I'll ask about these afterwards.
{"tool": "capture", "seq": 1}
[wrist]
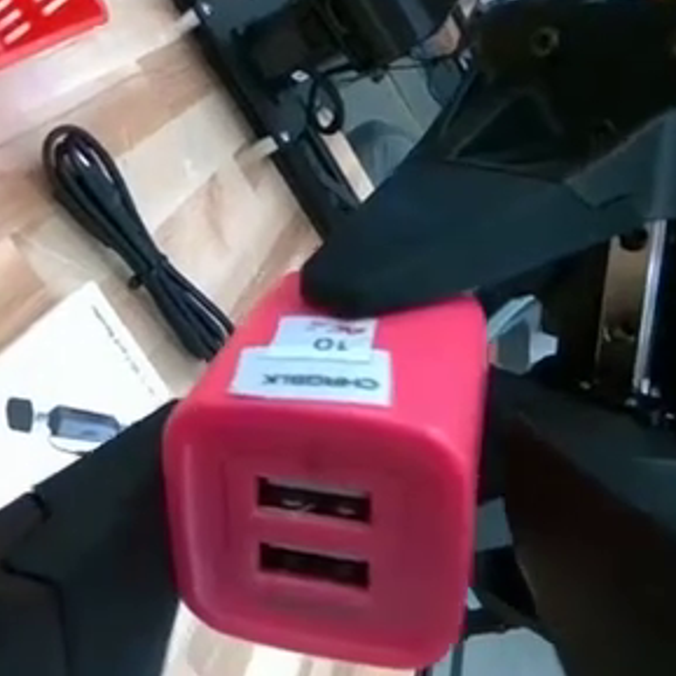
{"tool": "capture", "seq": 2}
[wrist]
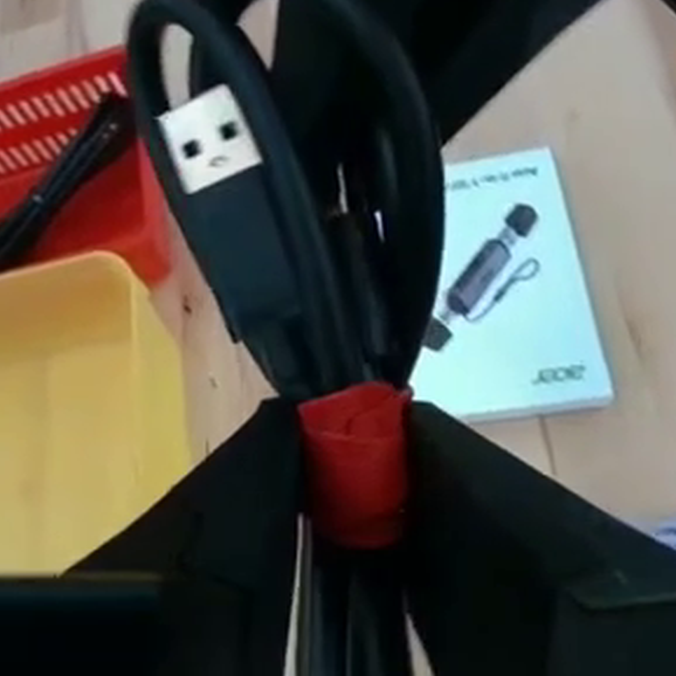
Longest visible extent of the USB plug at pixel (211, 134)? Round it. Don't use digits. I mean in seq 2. three centimetres
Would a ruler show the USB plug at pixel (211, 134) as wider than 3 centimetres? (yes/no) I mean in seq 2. no
